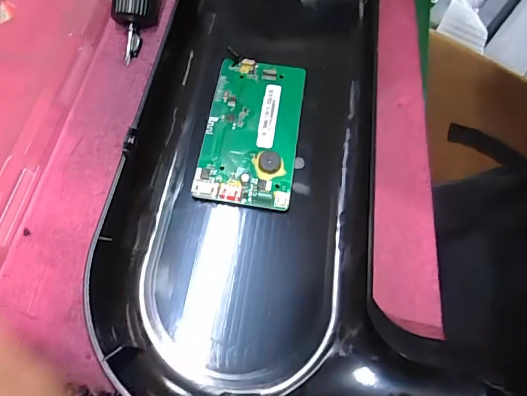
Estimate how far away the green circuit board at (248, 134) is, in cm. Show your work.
Endpoints: (258, 63), (239, 206)
Real size ~ 9.5 cm
Apparent size = sqrt((258 - 239)**2 + (206 - 63)**2) = 144 px
Focal length ~ 430 px
Depth = focal length * real size / apparent size = 430 * 9.5 / 144 = 28.4 cm
